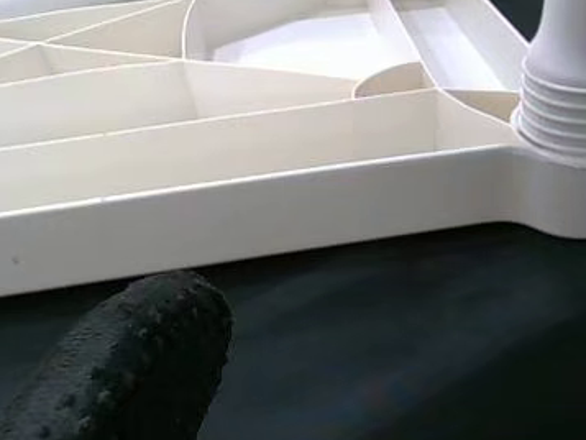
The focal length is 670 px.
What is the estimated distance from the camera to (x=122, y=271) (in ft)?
0.823

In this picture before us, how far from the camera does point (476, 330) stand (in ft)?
0.723

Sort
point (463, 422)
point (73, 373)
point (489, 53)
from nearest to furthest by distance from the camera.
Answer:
point (73, 373) → point (463, 422) → point (489, 53)

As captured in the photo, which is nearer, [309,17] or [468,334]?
[468,334]

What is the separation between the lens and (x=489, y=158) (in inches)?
9.37

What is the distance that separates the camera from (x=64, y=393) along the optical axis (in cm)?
6.7

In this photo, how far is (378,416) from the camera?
0.203 metres

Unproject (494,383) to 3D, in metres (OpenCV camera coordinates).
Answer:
(0.064, 0.052, 0.206)

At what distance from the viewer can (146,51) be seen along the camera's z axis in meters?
0.393

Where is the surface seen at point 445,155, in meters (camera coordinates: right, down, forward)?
(0.055, -0.023, 0.238)

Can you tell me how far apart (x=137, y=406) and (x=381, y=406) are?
0.146 m

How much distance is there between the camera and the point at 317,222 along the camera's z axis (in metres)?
0.254

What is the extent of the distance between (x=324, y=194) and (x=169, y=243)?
5.8cm

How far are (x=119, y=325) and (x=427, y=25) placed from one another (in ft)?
1.275

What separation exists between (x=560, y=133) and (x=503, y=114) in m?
0.053

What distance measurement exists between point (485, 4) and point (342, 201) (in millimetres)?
176

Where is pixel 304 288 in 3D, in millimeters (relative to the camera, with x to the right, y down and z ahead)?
(5, 25, 245)

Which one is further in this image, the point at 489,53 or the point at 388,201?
the point at 489,53

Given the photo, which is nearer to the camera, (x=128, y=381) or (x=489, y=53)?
(x=128, y=381)

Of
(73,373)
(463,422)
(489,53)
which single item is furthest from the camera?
(489,53)

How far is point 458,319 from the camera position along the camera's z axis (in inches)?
8.87

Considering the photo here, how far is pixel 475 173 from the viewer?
0.794 ft

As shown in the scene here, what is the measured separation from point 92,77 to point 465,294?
19.3 centimetres
